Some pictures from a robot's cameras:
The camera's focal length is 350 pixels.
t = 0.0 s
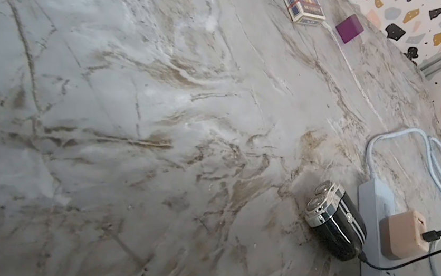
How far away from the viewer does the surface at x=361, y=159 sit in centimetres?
44.8 cm

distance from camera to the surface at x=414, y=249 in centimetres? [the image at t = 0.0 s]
32.3 cm

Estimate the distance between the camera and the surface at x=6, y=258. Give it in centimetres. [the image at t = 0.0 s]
20.2 cm

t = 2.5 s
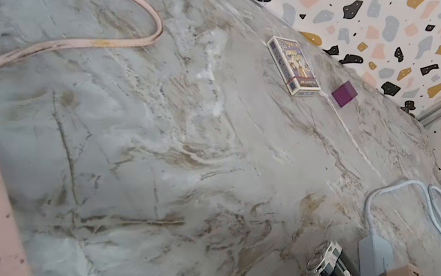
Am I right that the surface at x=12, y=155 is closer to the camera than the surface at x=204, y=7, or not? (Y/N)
Y

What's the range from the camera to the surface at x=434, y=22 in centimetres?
64.1 cm

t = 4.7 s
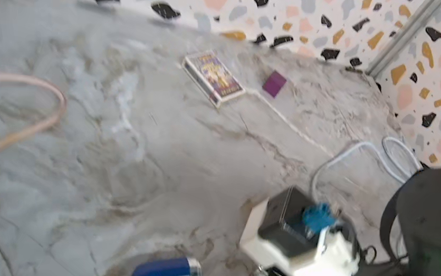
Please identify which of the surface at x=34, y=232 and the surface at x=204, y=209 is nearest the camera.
the surface at x=34, y=232

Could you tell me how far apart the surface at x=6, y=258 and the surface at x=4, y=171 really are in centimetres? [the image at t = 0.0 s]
4.1 cm

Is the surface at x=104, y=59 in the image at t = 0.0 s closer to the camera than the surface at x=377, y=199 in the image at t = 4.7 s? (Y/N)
Y

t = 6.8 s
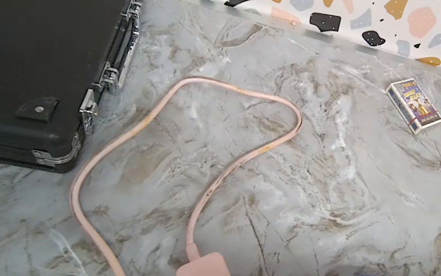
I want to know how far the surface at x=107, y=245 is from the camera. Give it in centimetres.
36.4 cm

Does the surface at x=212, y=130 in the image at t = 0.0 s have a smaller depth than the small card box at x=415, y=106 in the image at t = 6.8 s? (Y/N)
Y

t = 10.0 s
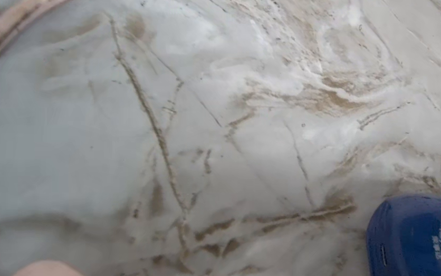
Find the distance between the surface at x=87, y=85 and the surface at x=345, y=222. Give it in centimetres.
12.1 cm

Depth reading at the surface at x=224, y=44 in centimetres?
18.9 cm

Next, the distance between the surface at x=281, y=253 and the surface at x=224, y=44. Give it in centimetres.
10.2 cm

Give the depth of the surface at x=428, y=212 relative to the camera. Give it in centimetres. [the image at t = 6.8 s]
43.5 cm

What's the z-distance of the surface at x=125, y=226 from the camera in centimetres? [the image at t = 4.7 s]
41.6 cm

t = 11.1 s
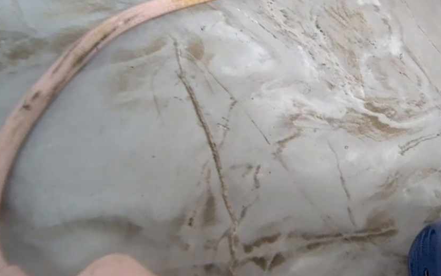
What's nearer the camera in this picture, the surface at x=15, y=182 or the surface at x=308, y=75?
the surface at x=15, y=182

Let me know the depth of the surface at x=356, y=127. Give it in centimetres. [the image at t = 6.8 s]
49.1 cm

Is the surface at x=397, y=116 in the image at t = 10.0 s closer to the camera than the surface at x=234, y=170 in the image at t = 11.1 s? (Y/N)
N

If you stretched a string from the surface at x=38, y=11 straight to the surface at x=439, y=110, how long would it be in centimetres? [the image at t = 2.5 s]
85.0 cm

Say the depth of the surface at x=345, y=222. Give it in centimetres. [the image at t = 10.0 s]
15.7 cm

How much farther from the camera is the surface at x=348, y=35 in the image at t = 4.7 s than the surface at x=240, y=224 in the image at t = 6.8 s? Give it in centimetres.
42.0 cm

